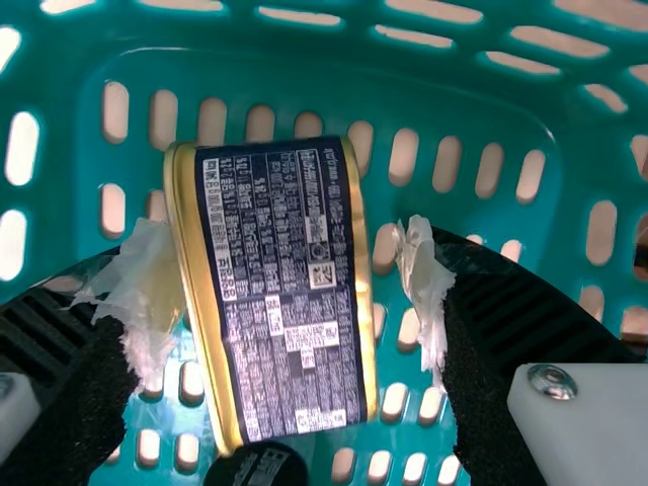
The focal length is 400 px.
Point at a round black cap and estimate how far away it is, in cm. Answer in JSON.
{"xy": [258, 466], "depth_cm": 14.9}
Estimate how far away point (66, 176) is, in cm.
14.0
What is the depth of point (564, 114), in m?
0.144
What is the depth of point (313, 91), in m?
0.143
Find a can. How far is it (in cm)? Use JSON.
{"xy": [288, 325], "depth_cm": 10.7}
